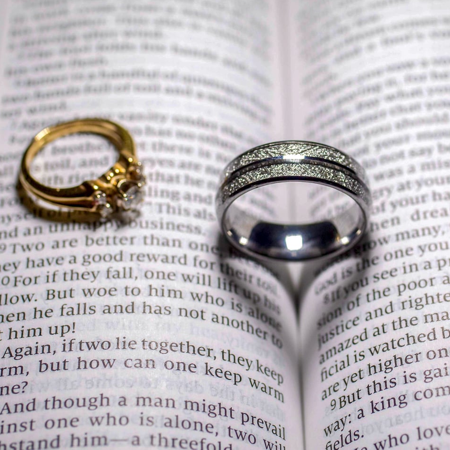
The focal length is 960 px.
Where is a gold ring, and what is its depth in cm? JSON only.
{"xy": [90, 190], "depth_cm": 14.9}
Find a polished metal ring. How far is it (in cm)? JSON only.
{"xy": [292, 170], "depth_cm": 14.5}
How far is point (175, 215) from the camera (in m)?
0.152
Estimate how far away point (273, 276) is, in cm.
15.4
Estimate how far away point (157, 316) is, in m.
0.142
